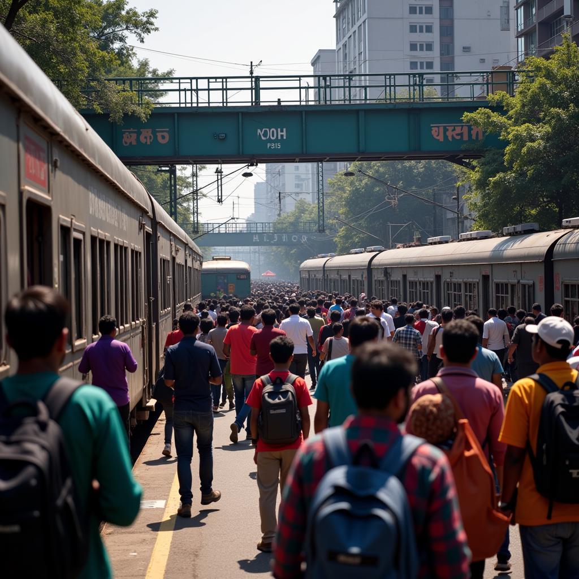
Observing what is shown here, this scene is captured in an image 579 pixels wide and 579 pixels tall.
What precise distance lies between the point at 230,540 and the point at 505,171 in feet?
73.4

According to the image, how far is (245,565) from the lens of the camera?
23.1 ft

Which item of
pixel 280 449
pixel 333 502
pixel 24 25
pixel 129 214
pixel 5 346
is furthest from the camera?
pixel 24 25

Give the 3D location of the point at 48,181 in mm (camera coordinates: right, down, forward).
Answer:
(-1502, -671, 6035)

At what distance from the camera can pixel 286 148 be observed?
2850cm

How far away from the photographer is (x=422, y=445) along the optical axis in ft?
9.72

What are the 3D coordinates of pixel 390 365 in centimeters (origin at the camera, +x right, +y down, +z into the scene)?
(31, 24, 302)

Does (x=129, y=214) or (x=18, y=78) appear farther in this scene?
(x=129, y=214)

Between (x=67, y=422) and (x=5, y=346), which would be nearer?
(x=67, y=422)

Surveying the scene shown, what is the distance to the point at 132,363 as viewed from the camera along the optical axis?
27.6ft

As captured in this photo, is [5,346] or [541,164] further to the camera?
[541,164]

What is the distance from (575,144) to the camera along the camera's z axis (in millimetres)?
26781

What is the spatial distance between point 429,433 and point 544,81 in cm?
2448

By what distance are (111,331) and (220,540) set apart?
6.62 feet

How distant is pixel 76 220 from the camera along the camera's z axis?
7.19m

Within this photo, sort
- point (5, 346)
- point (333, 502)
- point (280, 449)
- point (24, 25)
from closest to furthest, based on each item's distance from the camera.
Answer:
point (333, 502) < point (5, 346) < point (280, 449) < point (24, 25)

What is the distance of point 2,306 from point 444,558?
101 inches

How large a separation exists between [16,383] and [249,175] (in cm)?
3411

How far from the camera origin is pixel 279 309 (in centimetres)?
2080

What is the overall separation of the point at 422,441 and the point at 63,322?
4.07 feet

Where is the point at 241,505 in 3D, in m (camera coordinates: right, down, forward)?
(-0.45, 2.02, 9.08)

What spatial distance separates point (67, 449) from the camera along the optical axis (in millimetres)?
3107

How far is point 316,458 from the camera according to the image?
300cm
